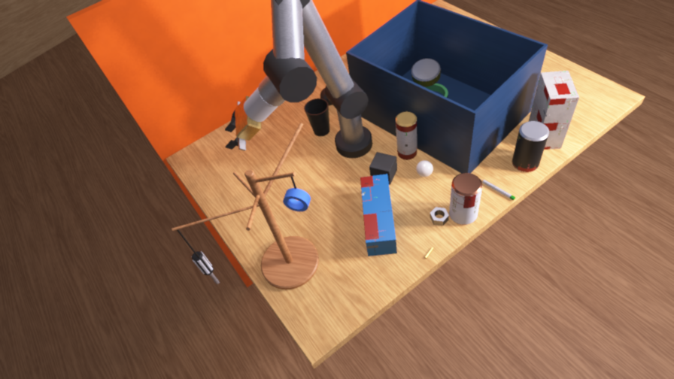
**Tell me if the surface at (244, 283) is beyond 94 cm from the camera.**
Yes.

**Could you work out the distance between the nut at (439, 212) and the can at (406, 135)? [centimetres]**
21.2 cm.

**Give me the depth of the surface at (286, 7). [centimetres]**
85.8 cm.

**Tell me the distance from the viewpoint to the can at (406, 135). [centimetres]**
115.8 cm.

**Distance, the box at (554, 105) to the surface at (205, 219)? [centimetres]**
83.0 cm.

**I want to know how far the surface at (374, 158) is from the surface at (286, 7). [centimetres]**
46.1 cm.

